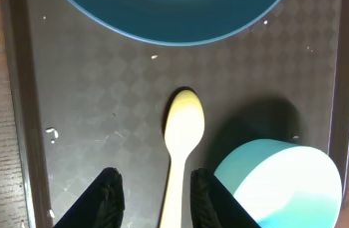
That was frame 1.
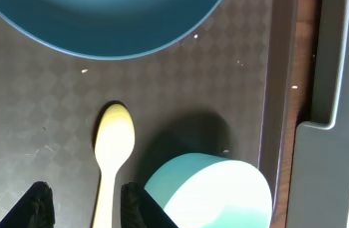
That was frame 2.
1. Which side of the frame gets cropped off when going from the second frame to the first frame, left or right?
right
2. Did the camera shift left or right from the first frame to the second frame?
right
